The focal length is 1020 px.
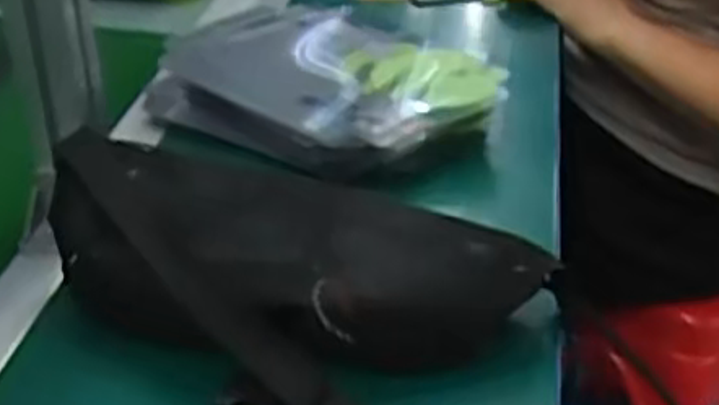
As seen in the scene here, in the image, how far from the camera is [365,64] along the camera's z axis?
76.2 centimetres

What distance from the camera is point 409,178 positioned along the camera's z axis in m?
0.708

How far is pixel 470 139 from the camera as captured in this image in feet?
2.410

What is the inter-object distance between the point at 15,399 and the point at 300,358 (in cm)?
14.5

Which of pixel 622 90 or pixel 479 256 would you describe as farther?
pixel 622 90

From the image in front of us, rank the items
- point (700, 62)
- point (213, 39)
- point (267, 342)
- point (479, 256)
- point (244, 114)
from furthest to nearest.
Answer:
point (700, 62), point (213, 39), point (244, 114), point (479, 256), point (267, 342)

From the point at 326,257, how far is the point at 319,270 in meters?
0.016

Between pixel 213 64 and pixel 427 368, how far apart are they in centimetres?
32.3

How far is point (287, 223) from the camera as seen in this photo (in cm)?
56.5

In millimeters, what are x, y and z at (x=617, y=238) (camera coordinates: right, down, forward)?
(253, 35, 1004)

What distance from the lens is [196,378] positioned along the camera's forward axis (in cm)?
51.9

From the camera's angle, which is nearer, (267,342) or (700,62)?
(267,342)

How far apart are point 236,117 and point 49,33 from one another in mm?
178

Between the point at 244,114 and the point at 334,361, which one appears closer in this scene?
the point at 334,361

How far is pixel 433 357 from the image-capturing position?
21.46 inches

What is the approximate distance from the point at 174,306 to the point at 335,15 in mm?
357

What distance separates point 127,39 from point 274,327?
490 millimetres

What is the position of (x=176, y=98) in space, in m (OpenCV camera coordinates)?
(-0.134, -0.076, 0.746)

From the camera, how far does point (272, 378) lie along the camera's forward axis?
507mm

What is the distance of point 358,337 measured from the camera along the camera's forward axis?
530 millimetres

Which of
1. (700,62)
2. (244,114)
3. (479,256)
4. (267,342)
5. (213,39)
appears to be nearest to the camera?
(267,342)

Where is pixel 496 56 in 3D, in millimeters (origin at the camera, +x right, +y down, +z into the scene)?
(123, -131, 921)

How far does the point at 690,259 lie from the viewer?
1007 millimetres
